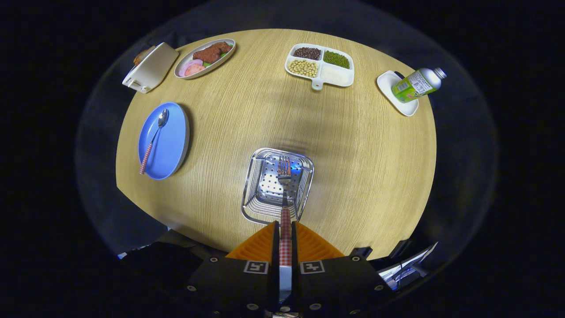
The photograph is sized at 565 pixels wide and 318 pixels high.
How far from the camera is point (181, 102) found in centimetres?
26.0

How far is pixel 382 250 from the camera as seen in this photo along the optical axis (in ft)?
0.82

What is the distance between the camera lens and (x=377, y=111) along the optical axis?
24.5 cm

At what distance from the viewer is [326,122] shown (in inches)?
9.89

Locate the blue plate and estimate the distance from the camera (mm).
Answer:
[176, 132], 254 mm

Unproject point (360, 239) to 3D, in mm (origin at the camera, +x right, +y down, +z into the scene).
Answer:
(167, 192, 251)

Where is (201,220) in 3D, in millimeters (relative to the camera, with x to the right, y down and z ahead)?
(-193, 146, 270)

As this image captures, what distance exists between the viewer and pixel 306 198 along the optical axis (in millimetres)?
251

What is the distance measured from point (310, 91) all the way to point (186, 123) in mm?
263

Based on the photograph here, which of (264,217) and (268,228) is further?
(264,217)

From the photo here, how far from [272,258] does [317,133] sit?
232 mm

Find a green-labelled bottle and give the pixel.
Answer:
[417,85]

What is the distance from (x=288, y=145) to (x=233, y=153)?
0.344 feet

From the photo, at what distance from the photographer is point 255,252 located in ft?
0.27

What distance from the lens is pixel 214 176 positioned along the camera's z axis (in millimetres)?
264

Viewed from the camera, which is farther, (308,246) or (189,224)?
(189,224)

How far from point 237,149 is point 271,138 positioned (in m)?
0.07

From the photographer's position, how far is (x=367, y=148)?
0.812ft

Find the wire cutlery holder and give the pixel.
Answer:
(277, 185)

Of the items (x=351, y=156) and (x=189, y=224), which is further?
(x=189, y=224)
